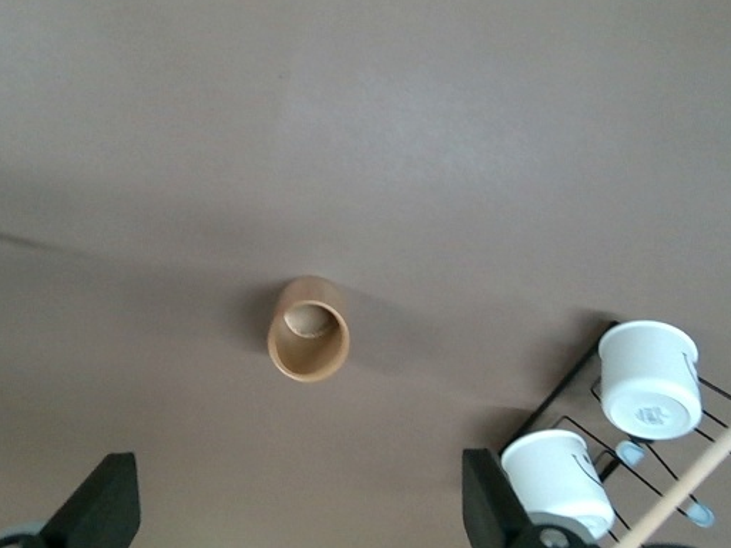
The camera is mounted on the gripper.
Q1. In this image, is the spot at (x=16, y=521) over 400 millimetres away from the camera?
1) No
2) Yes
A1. 2) Yes

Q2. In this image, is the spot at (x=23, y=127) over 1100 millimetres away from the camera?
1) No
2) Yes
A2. 1) No

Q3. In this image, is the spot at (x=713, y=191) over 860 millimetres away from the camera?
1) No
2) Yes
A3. 1) No

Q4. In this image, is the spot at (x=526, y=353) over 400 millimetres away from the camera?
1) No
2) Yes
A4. 2) Yes

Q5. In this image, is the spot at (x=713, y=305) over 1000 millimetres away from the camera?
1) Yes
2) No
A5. 2) No

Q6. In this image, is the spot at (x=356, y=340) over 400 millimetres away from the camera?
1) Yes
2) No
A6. 1) Yes

